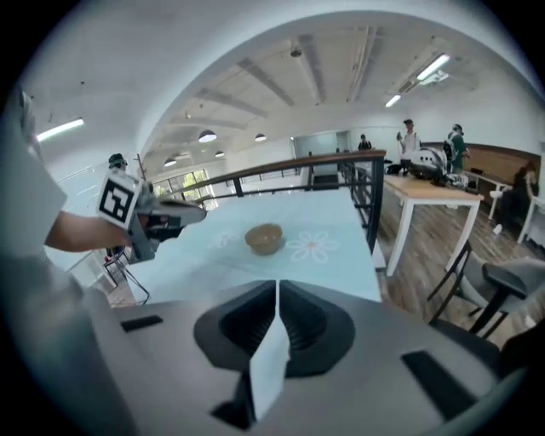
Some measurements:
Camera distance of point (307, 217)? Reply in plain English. Point (307, 217) lies at roughly 54.6 cm from the camera.
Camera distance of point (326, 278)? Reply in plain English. Point (326, 278) lies at roughly 26.0 cm from the camera.
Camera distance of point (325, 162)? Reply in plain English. Point (325, 162) lies at roughly 86.9 cm from the camera.
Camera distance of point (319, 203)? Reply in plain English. Point (319, 203) lies at roughly 66.7 cm from the camera.
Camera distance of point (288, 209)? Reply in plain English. Point (288, 209) lies at roughly 66.5 cm from the camera.
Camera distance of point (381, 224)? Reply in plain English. Point (381, 224) lies at roughly 167.7 cm from the camera.
